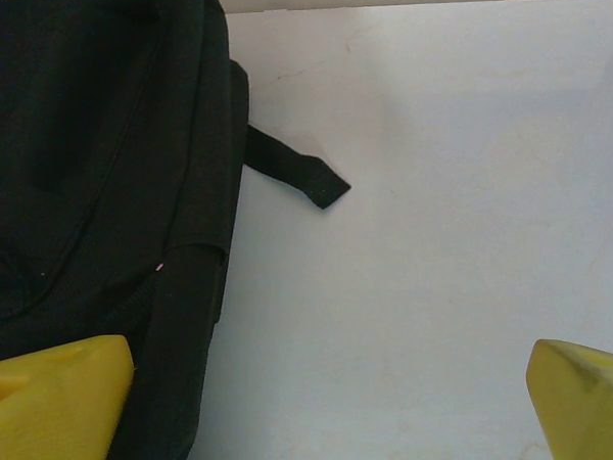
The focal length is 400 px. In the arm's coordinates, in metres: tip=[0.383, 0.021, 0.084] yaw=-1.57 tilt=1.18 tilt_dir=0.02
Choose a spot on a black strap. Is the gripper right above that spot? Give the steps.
Black strap: pixel (304, 173)
Spot straight below the gripper: (338, 431)
Offset right in the picture ≈ -0.017 m
Offset up in the picture ≈ 0.133 m
Picture right, in the arm's axes = (cos(yaw), sin(yaw)) = (cos(-1.57), sin(-1.57)) = (0.001, -1.000)
Picture up, in the arm's axes = (-sin(yaw), cos(yaw)) = (1.000, 0.001)
Move = offset right × picture right + offset up × picture up = -0.017 × (0.001, -1.000) + 0.133 × (1.000, 0.001) = (0.133, 0.017) m
Goal = tip + move = (0.383, 0.021) + (0.133, 0.017) = (0.516, 0.038) m
Distance to move = √(0.133² + 0.017²) = 0.134 m
Lined up (within 0.02 m)? 0.134 ≥ 0.02, so no
